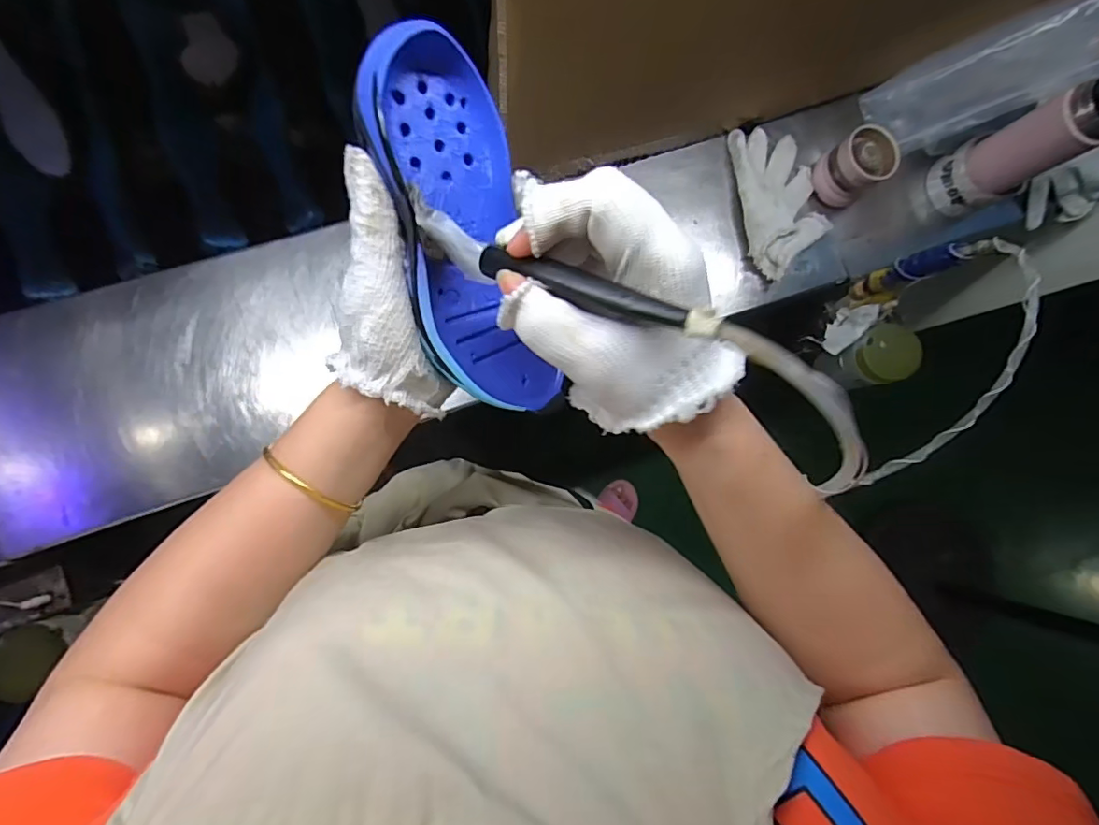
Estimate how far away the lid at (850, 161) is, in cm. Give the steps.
Opposite edges: (814, 192), (894, 138)
True span ≈ 11.5 cm
Span in pixels = √((894 - 814)² + (192 - 138)²) = 97 px
Focal length ≈ 540 px
Distance from the camera = focal length × true span / span in pixels = 540 × 11.5 / 97 = 64.0 cm
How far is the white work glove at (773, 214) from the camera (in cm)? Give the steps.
Opposite edges: (753, 129), (780, 279)
True span ≈ 18.3 cm
Span in pixels = √((780 - 753)² + (279 - 129)²) = 152 px
Distance from the camera = focal length × true span / span in pixels = 540 × 18.3 / 152 = 65.0 cm
